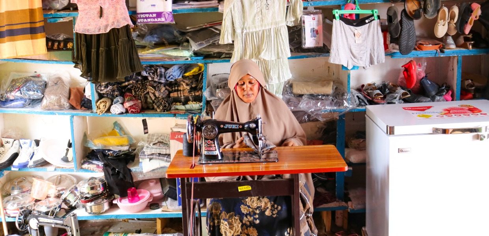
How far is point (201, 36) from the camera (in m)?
3.885
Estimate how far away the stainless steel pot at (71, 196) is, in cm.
434.0
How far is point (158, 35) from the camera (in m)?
3.967
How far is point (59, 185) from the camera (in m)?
4.617
